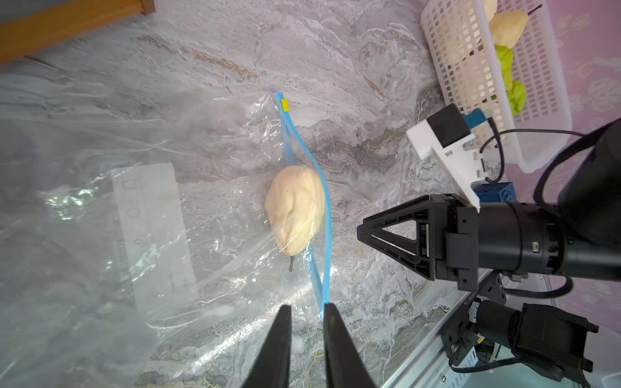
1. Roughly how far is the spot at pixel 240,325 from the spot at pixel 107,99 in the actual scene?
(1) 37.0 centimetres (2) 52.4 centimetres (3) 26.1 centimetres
(3) 26.1 centimetres
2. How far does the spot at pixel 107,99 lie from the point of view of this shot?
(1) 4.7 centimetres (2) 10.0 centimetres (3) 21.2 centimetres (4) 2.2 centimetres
(3) 21.2 centimetres
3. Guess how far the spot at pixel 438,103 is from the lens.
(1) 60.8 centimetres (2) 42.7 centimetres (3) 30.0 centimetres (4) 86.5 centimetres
(2) 42.7 centimetres
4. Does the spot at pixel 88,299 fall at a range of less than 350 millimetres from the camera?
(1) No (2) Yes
(2) Yes
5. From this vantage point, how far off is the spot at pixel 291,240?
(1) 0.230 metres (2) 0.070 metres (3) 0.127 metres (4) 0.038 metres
(1) 0.230 metres
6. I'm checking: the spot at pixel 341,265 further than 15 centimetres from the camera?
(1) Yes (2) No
(1) Yes
